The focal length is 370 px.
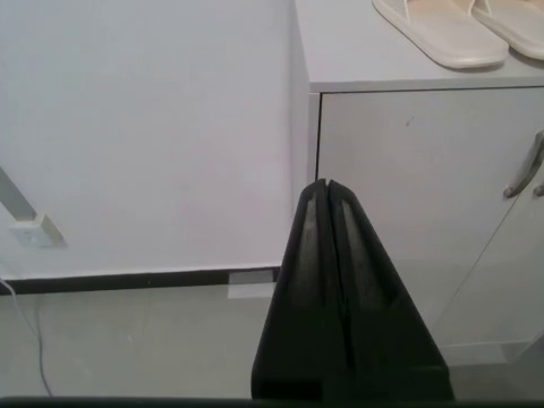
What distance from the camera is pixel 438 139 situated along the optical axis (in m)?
0.304

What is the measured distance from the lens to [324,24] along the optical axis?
33.0 centimetres

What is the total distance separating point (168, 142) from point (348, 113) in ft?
1.257

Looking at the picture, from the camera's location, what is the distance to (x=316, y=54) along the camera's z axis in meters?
0.288

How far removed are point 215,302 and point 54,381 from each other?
34.8cm

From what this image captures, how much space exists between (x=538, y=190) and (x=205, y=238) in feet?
1.911

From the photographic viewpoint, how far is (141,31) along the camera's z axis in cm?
47.6

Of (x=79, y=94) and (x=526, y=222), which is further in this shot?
(x=79, y=94)

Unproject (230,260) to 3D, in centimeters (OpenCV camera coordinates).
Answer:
(-9.2, 12.4, 82.2)

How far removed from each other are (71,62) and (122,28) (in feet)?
0.287

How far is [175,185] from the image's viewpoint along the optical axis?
0.658 meters

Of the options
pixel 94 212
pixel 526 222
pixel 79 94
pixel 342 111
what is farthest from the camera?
pixel 94 212

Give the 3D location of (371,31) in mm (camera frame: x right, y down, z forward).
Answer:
(87, -152, 321)

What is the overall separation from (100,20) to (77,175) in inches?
10.60

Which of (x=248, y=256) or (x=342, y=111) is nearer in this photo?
(x=342, y=111)

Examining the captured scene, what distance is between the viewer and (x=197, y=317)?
83.1 centimetres

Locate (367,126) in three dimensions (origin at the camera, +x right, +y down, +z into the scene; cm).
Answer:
(7.6, -6.2, 29.0)

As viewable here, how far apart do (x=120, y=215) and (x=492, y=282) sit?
0.634 meters

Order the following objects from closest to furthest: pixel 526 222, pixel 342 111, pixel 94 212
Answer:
pixel 342 111 → pixel 526 222 → pixel 94 212

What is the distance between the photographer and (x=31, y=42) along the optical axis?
0.482 m

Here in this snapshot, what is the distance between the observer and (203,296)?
33.85 inches

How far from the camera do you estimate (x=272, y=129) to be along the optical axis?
22.82 inches

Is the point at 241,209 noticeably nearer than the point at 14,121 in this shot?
No
